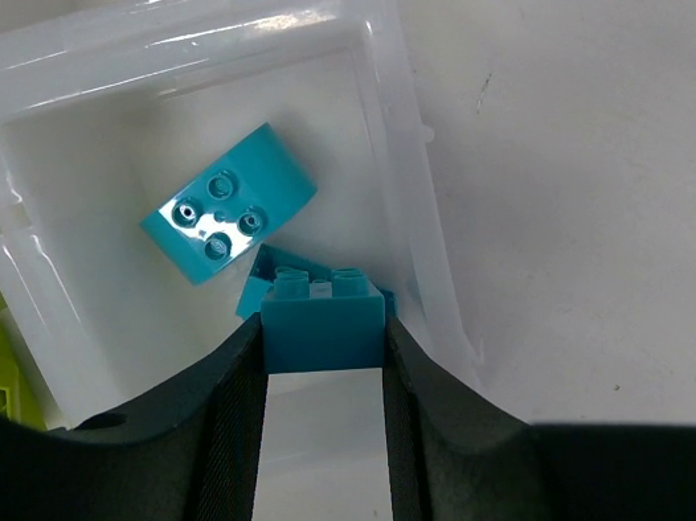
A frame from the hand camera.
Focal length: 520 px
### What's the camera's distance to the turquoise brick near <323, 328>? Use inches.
5.2

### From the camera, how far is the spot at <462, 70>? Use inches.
8.3

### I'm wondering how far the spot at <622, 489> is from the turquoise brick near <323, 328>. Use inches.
4.1

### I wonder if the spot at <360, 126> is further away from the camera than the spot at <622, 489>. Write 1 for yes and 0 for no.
1

